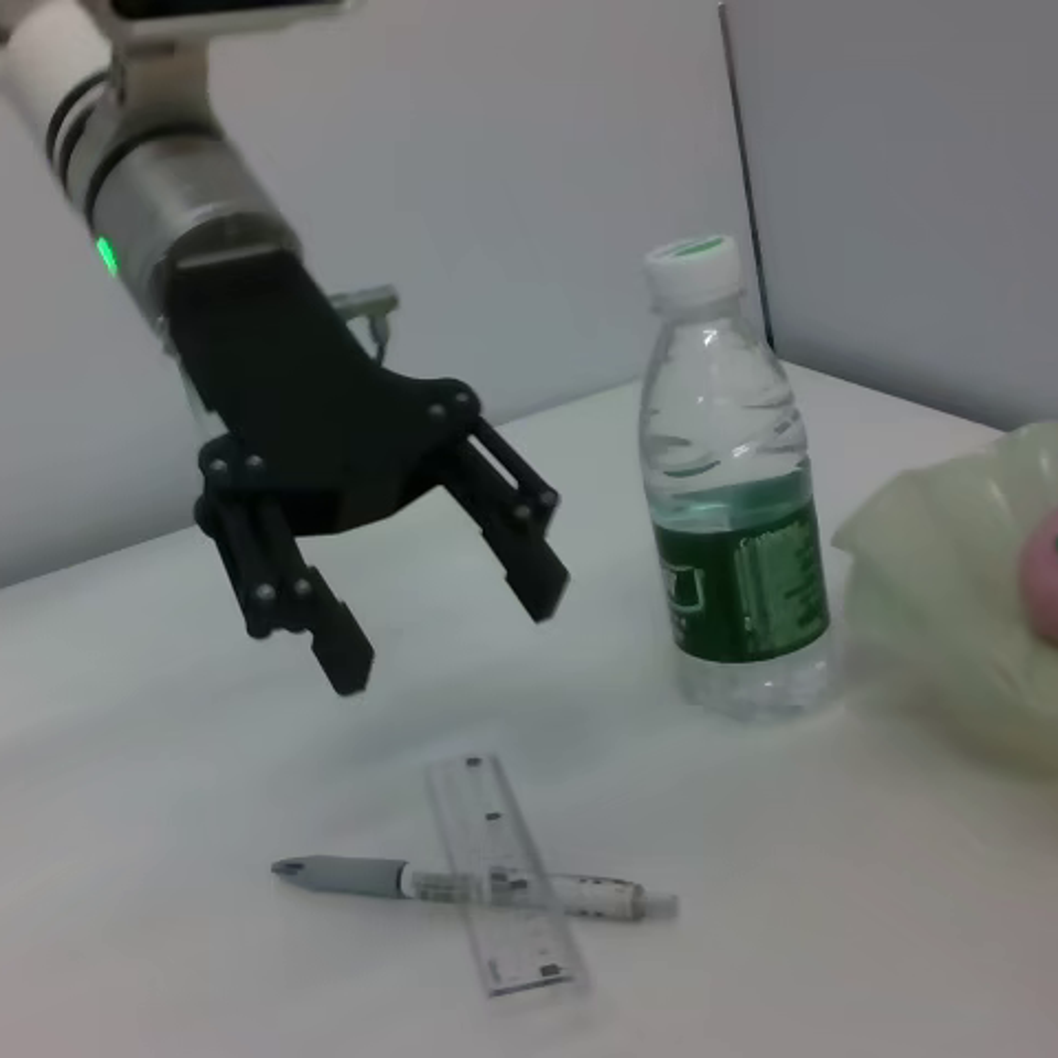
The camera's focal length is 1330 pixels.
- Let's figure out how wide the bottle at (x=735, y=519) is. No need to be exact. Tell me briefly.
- Looks like 6 centimetres.
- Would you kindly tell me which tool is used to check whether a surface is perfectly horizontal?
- A spirit level.
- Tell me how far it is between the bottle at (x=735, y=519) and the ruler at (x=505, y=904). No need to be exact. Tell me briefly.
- About 16 centimetres apart.
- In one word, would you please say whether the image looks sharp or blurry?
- Blurry
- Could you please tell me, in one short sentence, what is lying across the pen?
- A clear ruler is lying across the pen.
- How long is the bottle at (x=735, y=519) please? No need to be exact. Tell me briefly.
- That's around 18 centimetres.
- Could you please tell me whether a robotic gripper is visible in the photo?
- Yes, it is.
